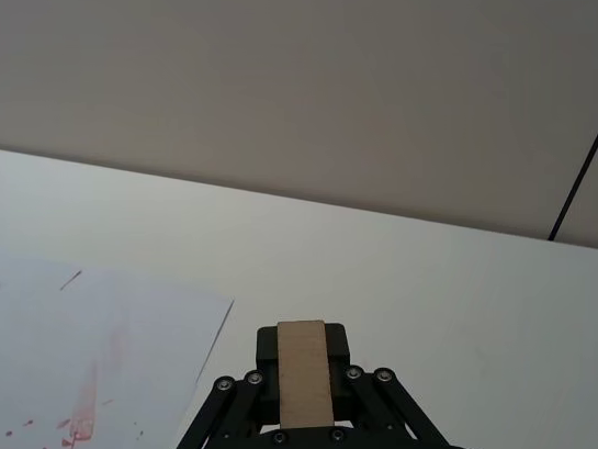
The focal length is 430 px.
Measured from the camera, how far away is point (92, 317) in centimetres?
30.9

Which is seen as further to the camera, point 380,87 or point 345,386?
point 380,87

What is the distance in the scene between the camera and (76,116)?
0.440 metres

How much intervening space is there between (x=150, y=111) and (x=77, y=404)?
27.3 cm

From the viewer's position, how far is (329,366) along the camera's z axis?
0.147 meters

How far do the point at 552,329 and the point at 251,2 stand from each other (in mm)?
341

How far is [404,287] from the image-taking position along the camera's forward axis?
13.61 inches

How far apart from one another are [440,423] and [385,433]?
0.173 m

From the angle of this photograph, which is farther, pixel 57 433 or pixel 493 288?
pixel 493 288

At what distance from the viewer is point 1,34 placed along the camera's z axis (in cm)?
40.2

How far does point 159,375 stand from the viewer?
0.914ft

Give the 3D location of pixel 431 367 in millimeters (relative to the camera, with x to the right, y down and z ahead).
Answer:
(90, 97, 292)

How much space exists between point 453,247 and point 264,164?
19.4 centimetres

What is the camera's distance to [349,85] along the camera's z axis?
1.202 ft

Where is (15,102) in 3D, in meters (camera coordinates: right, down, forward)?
(-0.296, -0.128, 0.444)

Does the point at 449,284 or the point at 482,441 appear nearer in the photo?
the point at 482,441

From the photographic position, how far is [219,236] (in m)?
0.381

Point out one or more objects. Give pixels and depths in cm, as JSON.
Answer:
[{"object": "stamp", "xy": [305, 372], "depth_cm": 14.3}]
